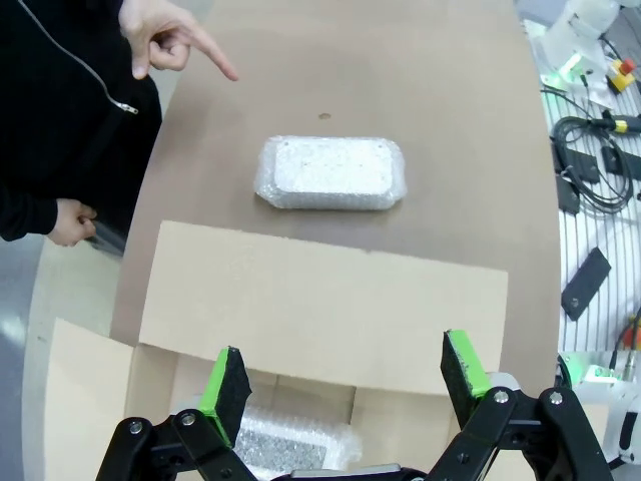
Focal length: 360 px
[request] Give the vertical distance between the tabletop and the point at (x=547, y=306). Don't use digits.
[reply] zero centimetres
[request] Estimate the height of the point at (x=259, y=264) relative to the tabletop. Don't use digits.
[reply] eleven centimetres
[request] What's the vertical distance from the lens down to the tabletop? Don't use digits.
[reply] forty-three centimetres
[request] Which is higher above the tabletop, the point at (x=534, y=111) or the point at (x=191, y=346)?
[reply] the point at (x=191, y=346)
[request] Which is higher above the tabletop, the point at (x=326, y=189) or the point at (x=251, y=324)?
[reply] the point at (x=251, y=324)
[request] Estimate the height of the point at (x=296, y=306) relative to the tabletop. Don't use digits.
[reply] eleven centimetres
